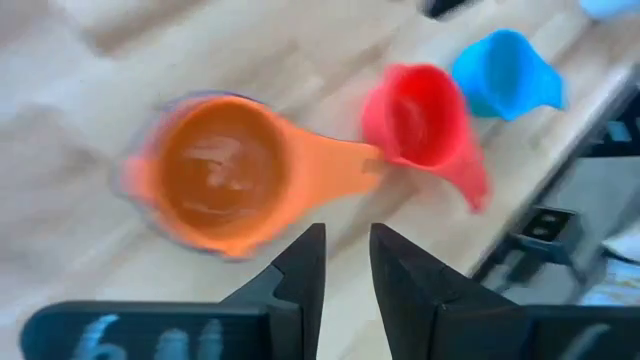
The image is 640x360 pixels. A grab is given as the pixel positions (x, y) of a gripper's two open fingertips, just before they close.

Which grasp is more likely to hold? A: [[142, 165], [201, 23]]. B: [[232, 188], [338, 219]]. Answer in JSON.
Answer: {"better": "B", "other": "finger_hits_object"}

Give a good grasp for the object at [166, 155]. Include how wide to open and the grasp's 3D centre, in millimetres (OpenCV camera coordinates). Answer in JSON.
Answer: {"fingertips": [[255, 251], [304, 126]], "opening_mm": 88, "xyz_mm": [-27, 3, 211]}

